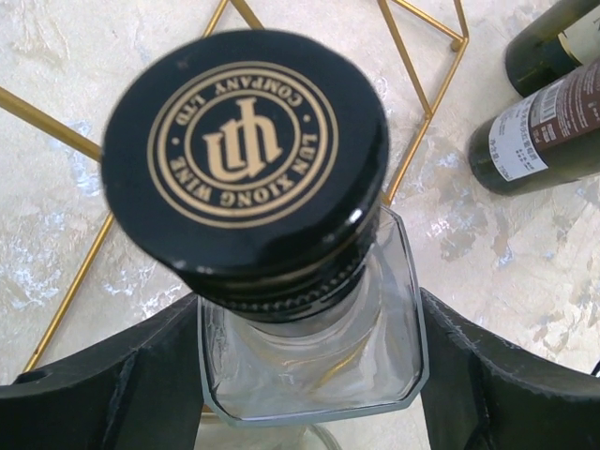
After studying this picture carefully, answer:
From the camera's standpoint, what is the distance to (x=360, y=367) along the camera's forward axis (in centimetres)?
11.4

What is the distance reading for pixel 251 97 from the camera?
0.064 metres

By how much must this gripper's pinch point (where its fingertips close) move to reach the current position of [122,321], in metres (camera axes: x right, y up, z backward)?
(-0.129, -0.042, -0.144)

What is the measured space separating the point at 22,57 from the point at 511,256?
0.419 meters

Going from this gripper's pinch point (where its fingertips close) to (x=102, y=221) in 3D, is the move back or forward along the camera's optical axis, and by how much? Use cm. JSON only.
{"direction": "forward", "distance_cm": 14.9}

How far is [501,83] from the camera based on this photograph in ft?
1.215

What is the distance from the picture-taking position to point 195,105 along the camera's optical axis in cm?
6.4

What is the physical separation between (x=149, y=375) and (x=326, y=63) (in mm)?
77

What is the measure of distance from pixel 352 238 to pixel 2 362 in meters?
0.309

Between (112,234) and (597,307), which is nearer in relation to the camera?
(112,234)

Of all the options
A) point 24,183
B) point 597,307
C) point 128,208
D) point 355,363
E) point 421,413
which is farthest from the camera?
point 597,307

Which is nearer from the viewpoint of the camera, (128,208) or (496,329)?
(128,208)

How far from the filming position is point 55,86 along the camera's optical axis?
0.994 feet

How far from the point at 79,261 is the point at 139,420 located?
236 millimetres

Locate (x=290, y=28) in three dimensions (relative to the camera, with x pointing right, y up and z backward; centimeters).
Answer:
(-0.8, 16.4, -33.9)

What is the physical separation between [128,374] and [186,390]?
3.5 centimetres

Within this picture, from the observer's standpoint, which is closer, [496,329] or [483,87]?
[496,329]

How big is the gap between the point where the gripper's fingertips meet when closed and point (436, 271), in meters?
0.221

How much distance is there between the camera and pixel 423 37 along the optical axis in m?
0.361

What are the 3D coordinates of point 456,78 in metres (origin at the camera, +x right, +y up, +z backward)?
(0.145, 0.136, -0.363)

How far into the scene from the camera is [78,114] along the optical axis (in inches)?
11.94

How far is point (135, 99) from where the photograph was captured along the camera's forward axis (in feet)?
0.216

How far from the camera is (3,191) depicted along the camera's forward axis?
29.0 centimetres

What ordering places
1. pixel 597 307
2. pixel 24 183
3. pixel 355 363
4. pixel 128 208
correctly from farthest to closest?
pixel 597 307 → pixel 24 183 → pixel 355 363 → pixel 128 208

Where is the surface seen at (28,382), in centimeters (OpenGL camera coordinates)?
(-4.7, -2.8, -7.4)

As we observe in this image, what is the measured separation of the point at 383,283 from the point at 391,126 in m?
0.253

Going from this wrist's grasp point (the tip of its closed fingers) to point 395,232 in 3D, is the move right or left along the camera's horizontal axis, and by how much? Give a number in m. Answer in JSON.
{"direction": "right", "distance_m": 0.026}
